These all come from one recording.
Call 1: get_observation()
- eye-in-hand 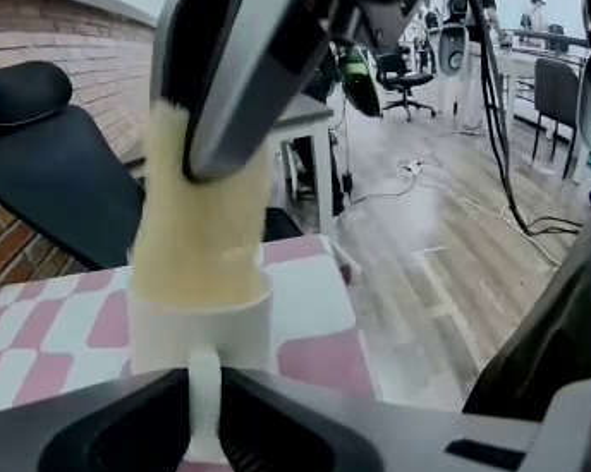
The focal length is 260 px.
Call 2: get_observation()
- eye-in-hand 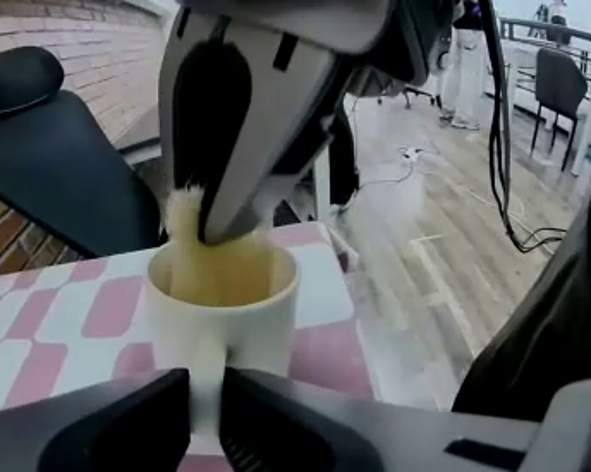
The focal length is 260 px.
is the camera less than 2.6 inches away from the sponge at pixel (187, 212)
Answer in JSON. {"answer": false}
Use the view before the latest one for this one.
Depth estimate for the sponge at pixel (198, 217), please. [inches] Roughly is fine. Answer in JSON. {"answer_in": 4}
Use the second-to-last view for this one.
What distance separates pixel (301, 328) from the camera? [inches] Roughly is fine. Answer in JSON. {"answer_in": 9}
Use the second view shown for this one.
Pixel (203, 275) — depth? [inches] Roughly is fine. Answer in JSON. {"answer_in": 5}
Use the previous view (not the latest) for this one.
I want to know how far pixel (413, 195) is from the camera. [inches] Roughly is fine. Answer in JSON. {"answer_in": 79}
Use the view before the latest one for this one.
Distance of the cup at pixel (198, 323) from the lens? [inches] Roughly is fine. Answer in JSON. {"answer_in": 4}
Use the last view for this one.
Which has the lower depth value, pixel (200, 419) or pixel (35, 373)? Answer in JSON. {"answer": "pixel (200, 419)"}
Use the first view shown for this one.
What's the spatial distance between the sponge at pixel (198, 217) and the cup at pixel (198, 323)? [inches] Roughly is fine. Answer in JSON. {"answer_in": 2}
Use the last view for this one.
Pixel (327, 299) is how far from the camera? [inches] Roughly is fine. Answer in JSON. {"answer_in": 9}
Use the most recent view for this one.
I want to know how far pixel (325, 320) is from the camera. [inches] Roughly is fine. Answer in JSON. {"answer_in": 8}
